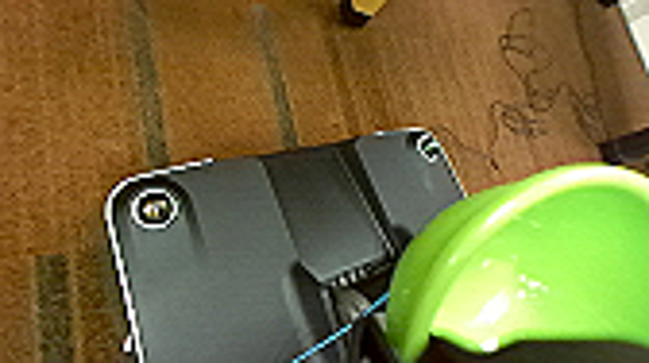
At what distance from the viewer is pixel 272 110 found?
3.039ft

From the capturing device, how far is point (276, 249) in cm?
49.8

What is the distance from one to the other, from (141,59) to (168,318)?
24.20 inches

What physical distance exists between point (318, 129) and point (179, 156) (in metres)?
0.38

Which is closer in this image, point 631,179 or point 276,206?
point 631,179

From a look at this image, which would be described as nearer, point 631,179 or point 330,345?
point 631,179

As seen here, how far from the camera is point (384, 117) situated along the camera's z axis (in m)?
1.13

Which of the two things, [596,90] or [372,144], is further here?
[596,90]

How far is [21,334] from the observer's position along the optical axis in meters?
0.57

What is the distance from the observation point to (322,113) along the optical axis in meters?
1.01

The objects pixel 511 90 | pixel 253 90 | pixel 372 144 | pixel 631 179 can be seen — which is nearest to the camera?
pixel 631 179

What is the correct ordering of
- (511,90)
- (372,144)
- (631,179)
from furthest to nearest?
(511,90), (372,144), (631,179)

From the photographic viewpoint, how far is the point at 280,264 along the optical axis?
49.3cm

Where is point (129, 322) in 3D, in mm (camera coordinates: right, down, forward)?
(-229, 165, 411)

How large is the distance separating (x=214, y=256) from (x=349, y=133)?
2.175ft

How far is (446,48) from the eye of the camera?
142.1 cm

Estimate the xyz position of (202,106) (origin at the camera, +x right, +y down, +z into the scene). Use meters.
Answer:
(-0.289, -0.180, 0.832)

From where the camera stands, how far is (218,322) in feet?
1.45

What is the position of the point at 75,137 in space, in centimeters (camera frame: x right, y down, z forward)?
(-49.0, -8.8, 68.8)

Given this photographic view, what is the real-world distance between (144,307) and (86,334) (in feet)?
0.98

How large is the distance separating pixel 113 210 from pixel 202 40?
59.2 cm

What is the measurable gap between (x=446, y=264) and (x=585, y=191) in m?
0.05

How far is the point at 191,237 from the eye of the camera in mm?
461
